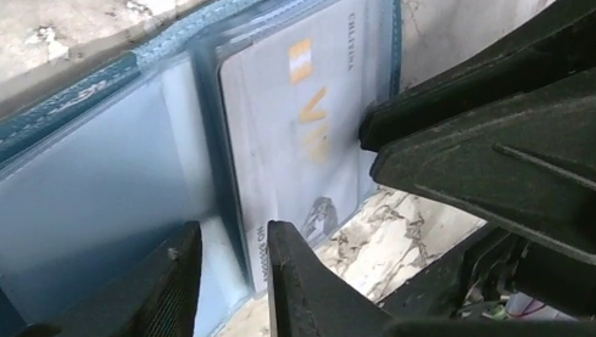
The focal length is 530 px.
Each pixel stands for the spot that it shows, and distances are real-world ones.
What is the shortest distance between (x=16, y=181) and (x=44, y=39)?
0.096ft

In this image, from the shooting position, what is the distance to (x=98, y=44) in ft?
0.368

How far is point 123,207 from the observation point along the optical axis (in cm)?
12.3

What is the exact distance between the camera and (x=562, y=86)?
0.152 m

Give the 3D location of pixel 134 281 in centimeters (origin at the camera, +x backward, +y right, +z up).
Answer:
(-9.5, -3.0, -2.1)

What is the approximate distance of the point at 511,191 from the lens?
17.2 cm

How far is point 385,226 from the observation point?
25.3 cm

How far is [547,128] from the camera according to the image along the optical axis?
0.159 meters

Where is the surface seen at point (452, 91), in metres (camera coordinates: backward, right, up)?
(-0.177, 0.050, 0.025)

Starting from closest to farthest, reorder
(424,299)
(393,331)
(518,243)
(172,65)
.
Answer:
(393,331)
(172,65)
(424,299)
(518,243)

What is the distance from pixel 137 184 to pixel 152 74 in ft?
0.087

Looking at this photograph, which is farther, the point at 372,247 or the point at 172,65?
the point at 372,247

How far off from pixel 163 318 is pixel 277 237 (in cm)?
4.1

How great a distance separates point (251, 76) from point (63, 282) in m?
0.068

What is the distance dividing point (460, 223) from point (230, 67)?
236 millimetres

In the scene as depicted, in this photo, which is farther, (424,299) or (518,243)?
(518,243)

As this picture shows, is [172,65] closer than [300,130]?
Yes

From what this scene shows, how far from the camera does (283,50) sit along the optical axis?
0.465 ft

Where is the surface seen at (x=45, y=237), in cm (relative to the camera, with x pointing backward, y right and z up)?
(-10.9, -5.4, -1.5)

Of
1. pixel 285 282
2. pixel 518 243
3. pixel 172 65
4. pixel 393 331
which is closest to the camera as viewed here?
pixel 393 331

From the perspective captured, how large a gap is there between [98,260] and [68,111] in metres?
0.037

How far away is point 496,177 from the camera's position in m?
0.168

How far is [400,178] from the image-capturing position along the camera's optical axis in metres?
0.165
